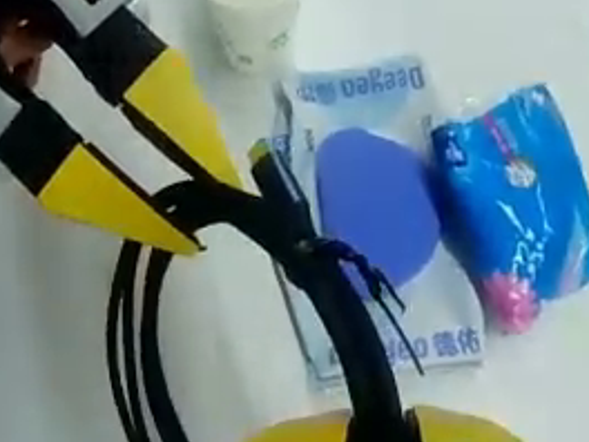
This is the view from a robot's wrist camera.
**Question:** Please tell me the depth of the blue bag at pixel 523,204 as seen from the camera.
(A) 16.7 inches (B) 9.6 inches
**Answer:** B

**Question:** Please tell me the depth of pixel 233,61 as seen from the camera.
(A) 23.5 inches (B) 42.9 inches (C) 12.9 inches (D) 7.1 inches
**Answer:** C

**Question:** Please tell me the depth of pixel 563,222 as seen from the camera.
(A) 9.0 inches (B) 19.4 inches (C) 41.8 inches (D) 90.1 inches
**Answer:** A

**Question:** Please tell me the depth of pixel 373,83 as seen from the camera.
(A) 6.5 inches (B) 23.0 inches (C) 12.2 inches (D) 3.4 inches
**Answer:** C

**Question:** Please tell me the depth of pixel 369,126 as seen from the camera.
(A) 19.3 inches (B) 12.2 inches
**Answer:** B

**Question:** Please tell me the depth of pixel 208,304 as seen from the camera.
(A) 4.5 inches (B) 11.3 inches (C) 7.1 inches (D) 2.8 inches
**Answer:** B

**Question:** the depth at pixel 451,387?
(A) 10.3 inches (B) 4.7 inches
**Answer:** A

